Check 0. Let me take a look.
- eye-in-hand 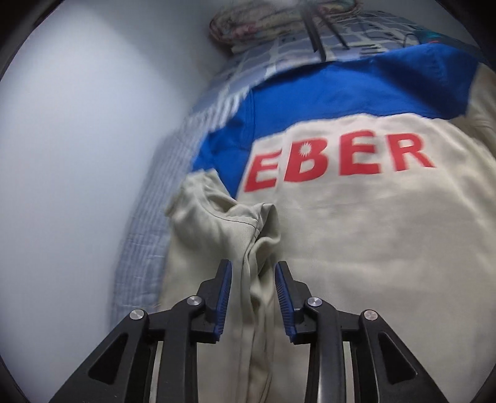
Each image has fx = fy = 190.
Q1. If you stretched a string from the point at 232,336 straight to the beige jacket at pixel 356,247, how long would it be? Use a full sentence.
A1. Going straight from the point at 232,336 to the beige jacket at pixel 356,247 covers 4.8 inches.

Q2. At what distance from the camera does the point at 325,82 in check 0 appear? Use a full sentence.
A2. The point at 325,82 in check 0 lies at roughly 8.6 inches from the camera.

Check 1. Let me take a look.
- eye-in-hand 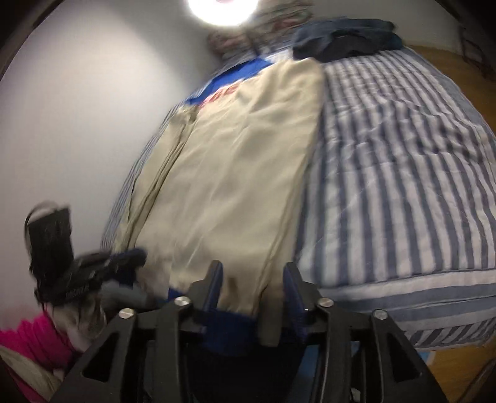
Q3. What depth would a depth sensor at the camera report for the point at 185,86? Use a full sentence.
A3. The point at 185,86 has a depth from the camera of 32.8 inches.

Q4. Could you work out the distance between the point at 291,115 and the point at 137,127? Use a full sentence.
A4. The distance separating the point at 291,115 and the point at 137,127 is roughly 29.1 inches.

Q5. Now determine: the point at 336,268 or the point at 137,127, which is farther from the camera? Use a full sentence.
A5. Ranking the point at 336,268 and the point at 137,127 by depth, the farther comes out as the point at 137,127.

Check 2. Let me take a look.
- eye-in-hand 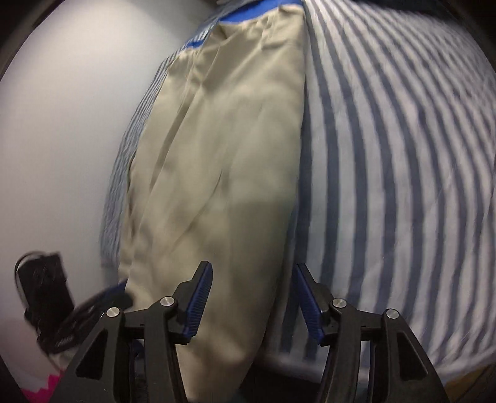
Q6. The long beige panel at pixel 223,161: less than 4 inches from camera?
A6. No

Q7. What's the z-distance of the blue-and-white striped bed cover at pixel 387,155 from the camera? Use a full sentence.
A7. The distance from the camera to the blue-and-white striped bed cover at pixel 387,155 comes out to 4.0 inches.

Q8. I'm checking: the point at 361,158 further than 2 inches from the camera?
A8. Yes

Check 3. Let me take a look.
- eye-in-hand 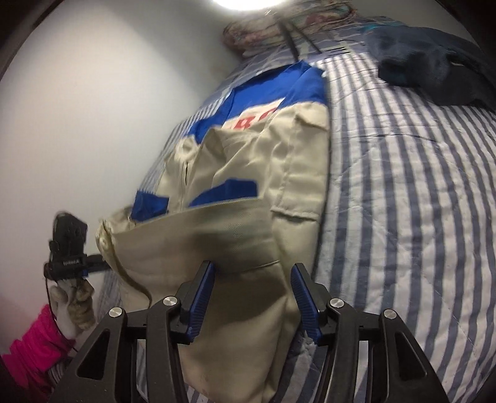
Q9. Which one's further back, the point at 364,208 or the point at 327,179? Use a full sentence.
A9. When the point at 364,208 and the point at 327,179 are compared by camera distance, the farther is the point at 327,179.

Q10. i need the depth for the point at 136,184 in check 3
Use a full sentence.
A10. The camera is separated from the point at 136,184 in check 3 by 20.7 inches.

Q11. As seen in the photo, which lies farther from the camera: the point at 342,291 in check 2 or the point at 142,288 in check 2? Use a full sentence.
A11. When the point at 342,291 in check 2 and the point at 142,288 in check 2 are compared by camera distance, the farther is the point at 142,288 in check 2.

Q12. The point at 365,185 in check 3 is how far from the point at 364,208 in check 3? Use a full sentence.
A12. Going straight from the point at 364,208 in check 3 to the point at 365,185 in check 3 covers 1.0 inches.

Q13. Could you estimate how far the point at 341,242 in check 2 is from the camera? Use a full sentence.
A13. In camera coordinates, the point at 341,242 in check 2 has a depth of 4.5 inches.

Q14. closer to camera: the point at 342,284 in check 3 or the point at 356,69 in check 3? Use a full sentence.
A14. Of the point at 342,284 in check 3 and the point at 356,69 in check 3, nearest the camera position is the point at 342,284 in check 3.

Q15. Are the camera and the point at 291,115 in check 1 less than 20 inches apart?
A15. Yes

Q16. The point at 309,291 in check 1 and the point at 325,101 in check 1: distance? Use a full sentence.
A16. The distance separating the point at 309,291 in check 1 and the point at 325,101 in check 1 is roughly 11.0 inches.

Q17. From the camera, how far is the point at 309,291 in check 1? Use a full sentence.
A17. The camera is separated from the point at 309,291 in check 1 by 3.4 inches.

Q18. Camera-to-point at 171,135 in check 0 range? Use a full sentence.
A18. The depth of the point at 171,135 in check 0 is 16.5 inches.

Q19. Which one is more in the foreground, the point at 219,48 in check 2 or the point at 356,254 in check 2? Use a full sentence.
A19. Measured from the camera, the closer of the point at 219,48 in check 2 and the point at 356,254 in check 2 is the point at 356,254 in check 2.

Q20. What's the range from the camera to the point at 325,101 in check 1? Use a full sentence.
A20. The camera is separated from the point at 325,101 in check 1 by 9.7 inches.

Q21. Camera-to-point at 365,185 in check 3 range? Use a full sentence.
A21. The camera is separated from the point at 365,185 in check 3 by 5.8 inches.

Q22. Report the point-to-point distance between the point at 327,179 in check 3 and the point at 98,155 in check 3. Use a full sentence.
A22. The point at 327,179 in check 3 and the point at 98,155 in check 3 sit about 24.2 inches from each other.

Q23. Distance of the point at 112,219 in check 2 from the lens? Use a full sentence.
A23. In camera coordinates, the point at 112,219 in check 2 has a depth of 13.7 inches.

